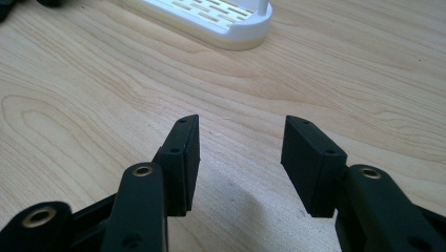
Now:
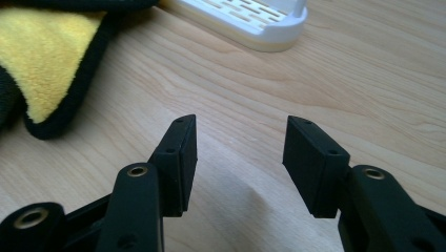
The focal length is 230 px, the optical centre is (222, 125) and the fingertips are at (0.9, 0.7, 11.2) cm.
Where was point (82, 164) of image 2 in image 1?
[47, 165]
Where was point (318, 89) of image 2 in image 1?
[284, 84]
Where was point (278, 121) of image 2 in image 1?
[243, 116]
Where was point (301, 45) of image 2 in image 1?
[269, 43]
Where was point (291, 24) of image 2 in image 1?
[256, 22]
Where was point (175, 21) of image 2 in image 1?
[143, 23]
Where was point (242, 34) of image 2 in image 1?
[210, 34]
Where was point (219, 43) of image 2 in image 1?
[188, 44]
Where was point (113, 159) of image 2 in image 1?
[79, 159]
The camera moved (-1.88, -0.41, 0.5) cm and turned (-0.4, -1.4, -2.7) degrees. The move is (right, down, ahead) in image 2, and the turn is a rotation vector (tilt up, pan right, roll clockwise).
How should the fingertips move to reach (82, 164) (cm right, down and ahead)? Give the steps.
Same point in image 1: (47, 165)
Lens distortion: small
Without the rotation = (47, 165) rotated by (0.4, 1.4, 2.7) degrees = (54, 155)
Shift in x = 54 - 82 = -28 px
Pixels from centre = 54 - 222 = -168 px
Depth = (focal length * move right - pixels from centre * move ahead) / shift = (230 * (-1.88) - (-168) * 0.5) / (-28) = (-432.4 - (-84)) / (-28) = -348.4 / (-28) = 12.4 cm
Right of the camera = (x - centre x) * depth / focal length = (82 - 222) * 12.4 / 230 = -7.5 cm
Down from the camera = (y - centre y) * depth / focal length = (164 - 125) * 12.4 / 230 = 2.1 cm
Offset = (right, down, depth) - fingertips = (-7.5, 2.1, 12.4) - (0.9, 0.7, 11.2) = (-8.4, 1.4, 1.2) cm
Would the fingertips close on that exact spot? no
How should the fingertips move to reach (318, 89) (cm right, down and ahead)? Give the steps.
Same point in image 1: (284, 84)
Lens distortion: small
Without the rotation = (284, 84) rotated by (0.4, 1.4, 2.7) degrees = (292, 85)
Shift in x = 292 - 318 = -26 px
Pixels from centre = 292 - 222 = 70 px
Depth = (focal length * move right - pixels from centre * move ahead) / shift = (230 * (-1.88) - 70 * 0.5) / (-26) = (-432.4 - 35) / (-26) = -467.4 / (-26) = 18.0 cm
Right of the camera = (x - centre x) * depth / focal length = (318 - 222) * 18.0 / 230 = 7.5 cm
Down from the camera = (y - centre y) * depth / focal length = (89 - 125) * 18.0 / 230 = -2.8 cm
Offset = (right, down, depth) - fingertips = (7.5, -2.8, 18.0) - (0.9, 0.7, 11.2) = (6.6, -3.5, 6.8) cm
Would the fingertips close on that exact spot? no
